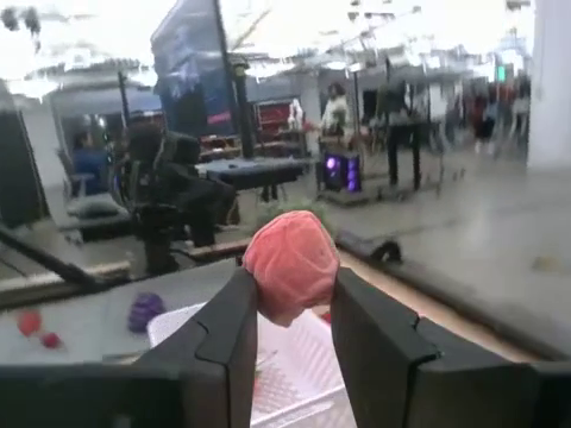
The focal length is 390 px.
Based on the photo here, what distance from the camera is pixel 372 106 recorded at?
189.14 inches

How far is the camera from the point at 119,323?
55.8 centimetres

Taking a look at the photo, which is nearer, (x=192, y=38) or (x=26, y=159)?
(x=192, y=38)

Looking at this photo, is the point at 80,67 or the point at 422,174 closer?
the point at 80,67

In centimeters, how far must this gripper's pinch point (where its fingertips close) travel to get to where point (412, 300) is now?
50.7

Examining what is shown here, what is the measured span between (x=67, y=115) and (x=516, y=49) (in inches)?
205.84

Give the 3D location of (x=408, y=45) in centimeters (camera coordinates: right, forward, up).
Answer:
(145.1, 470.9, 200.0)

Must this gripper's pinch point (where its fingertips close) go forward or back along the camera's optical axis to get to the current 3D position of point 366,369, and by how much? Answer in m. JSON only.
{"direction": "back", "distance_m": 0.032}

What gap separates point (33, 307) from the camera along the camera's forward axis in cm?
64.1

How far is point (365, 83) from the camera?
4.745 m

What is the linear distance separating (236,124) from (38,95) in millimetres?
3771

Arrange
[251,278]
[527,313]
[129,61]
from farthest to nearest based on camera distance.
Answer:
[129,61]
[527,313]
[251,278]

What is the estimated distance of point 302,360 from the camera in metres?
0.399

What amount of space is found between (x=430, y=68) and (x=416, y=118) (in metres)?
0.611

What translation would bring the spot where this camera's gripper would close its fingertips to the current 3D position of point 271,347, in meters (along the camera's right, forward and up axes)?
(-0.019, 0.338, -0.136)

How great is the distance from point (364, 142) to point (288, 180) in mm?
3855

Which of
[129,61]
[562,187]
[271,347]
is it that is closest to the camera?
[271,347]

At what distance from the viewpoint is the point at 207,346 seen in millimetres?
62

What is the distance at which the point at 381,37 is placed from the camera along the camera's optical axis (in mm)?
4637

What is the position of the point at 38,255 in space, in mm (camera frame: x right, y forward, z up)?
(-435, 644, -72)

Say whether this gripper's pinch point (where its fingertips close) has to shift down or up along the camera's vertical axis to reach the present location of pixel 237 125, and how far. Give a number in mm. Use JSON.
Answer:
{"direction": "up", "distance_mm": 256}

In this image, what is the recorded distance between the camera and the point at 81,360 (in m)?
0.472

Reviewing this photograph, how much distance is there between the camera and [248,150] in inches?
64.62

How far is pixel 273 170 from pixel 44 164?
378.4 cm

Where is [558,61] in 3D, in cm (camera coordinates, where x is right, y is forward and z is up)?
(303.4, 454.0, 170.6)

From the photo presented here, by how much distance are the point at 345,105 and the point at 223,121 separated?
13.028 feet

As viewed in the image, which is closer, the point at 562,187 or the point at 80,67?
the point at 80,67
